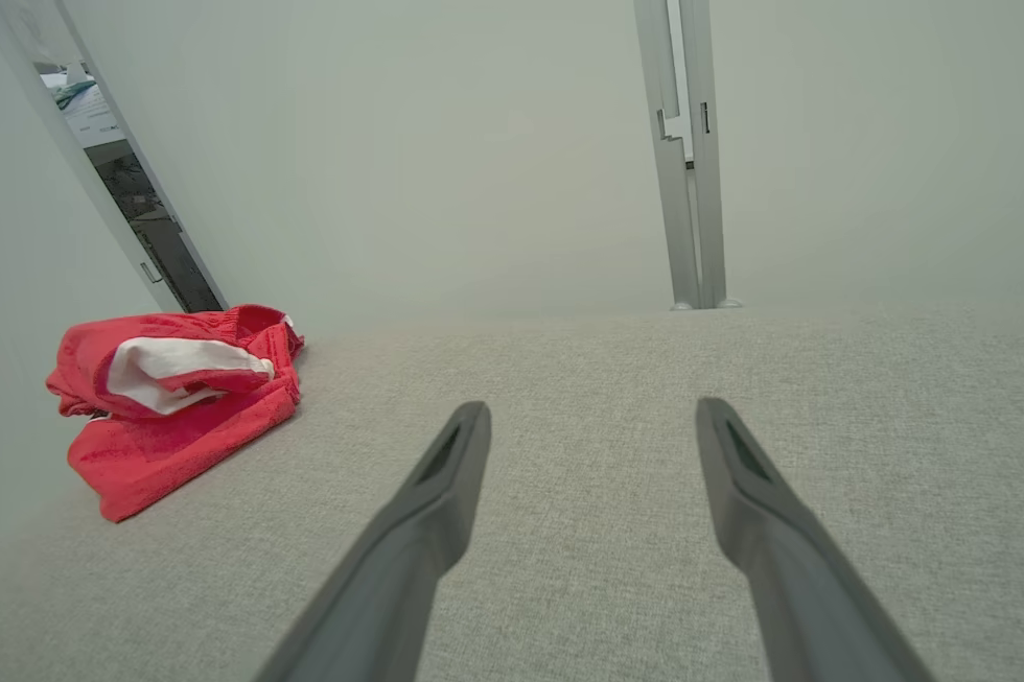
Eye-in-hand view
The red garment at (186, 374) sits 14.5 inches from the camera.
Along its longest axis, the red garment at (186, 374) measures 8.3 inches.
